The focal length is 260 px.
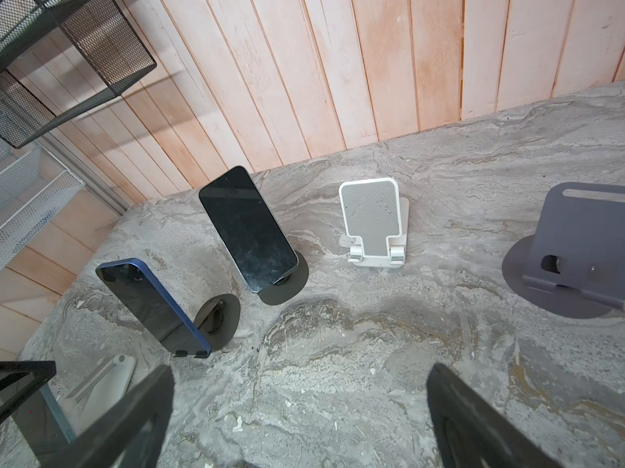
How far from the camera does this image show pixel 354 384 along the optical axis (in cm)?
26.8

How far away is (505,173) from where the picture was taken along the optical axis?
1.161 feet

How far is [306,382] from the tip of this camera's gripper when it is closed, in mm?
215

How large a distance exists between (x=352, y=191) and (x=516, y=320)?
194 mm

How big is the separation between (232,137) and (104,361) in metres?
0.453

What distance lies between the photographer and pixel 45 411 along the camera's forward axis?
0.277 m

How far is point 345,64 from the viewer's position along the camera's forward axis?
1.409 feet

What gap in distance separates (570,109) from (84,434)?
1.839 feet

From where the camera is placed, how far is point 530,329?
246 mm

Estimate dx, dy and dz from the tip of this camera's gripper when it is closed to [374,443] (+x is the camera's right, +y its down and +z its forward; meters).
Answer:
(0.060, 0.123, 0.140)

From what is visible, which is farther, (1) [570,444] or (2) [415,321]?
(2) [415,321]

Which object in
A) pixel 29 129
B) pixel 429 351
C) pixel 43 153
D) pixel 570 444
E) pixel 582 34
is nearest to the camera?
pixel 570 444

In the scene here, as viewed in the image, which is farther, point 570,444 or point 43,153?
point 43,153

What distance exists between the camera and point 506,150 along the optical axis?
37.5cm

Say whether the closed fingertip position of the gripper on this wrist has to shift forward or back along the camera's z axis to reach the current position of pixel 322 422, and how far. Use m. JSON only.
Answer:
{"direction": "forward", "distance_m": 0.162}

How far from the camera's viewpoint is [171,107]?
537 mm

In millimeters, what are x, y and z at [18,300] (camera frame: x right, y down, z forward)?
(-684, 145, 572)

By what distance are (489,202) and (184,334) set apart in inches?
15.73

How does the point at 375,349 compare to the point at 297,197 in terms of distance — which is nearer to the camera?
the point at 375,349

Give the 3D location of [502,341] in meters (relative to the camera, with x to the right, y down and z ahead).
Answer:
(0.171, 0.091, 0.248)

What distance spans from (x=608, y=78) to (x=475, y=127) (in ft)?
0.566

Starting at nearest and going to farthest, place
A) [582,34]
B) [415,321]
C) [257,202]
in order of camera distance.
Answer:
[415,321]
[257,202]
[582,34]

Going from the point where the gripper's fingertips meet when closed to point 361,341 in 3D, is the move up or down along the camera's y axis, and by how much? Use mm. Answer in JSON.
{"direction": "down", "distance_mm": 61}

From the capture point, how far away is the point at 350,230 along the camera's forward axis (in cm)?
32.7

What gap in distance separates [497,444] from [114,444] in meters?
0.093

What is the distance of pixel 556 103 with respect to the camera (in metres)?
0.394

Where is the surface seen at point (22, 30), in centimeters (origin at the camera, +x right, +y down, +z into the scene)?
(-41.7, -27.7, 34.9)
